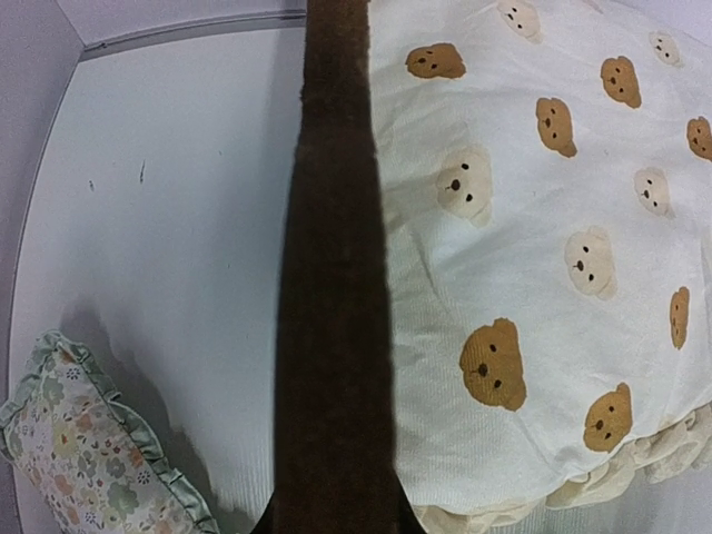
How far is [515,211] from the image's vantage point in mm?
172

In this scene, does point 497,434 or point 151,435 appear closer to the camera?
point 497,434

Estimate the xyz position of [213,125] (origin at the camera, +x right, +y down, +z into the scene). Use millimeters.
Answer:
(-131, -135, 344)

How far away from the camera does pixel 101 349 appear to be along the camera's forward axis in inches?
11.18

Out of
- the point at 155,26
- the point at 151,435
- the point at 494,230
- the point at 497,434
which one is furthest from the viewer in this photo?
the point at 155,26

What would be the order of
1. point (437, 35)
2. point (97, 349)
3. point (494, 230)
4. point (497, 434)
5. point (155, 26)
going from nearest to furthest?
point (497, 434)
point (494, 230)
point (437, 35)
point (97, 349)
point (155, 26)

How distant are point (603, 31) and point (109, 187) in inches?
17.97

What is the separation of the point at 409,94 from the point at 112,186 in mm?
302

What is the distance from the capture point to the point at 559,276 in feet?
0.544

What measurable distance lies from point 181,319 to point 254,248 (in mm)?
86

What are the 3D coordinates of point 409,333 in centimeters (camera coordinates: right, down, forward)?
(2.8, 3.1, 15.8)

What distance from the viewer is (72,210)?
12.53 inches

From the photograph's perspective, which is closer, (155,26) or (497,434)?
(497,434)

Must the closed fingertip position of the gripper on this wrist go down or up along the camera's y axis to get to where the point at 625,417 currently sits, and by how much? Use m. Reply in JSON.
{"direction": "down", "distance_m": 0.030}

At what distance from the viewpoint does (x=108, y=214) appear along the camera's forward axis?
317 mm

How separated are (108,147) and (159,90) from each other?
0.085 meters

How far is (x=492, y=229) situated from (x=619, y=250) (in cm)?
8.2

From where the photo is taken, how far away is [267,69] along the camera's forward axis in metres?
0.363

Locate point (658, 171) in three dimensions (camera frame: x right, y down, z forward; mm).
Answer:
(205, -58, 185)

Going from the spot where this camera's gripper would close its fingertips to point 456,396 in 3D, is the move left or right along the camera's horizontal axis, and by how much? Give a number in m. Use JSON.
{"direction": "right", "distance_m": 0.047}

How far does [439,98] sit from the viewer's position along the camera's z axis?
7.18 inches

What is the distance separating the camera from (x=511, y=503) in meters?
0.141

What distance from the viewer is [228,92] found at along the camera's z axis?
1.162 feet

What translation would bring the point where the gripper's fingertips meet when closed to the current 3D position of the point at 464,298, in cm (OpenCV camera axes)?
(5.2, -3.7, 6.5)

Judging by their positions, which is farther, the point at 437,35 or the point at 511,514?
the point at 437,35

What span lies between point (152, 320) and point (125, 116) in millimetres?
231

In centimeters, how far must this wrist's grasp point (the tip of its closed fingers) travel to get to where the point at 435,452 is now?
6.8
